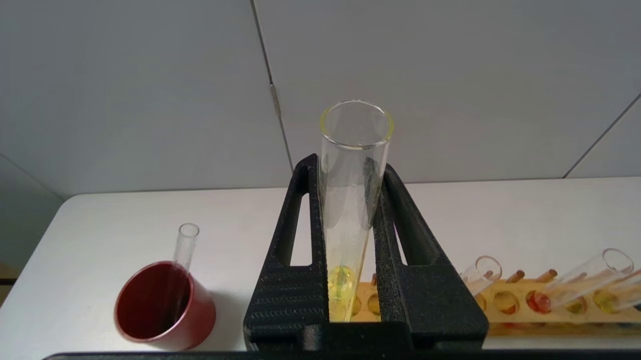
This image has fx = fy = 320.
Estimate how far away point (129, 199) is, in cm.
53.4
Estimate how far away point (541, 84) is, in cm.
35.5
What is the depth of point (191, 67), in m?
0.339
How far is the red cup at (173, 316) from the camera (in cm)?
36.7
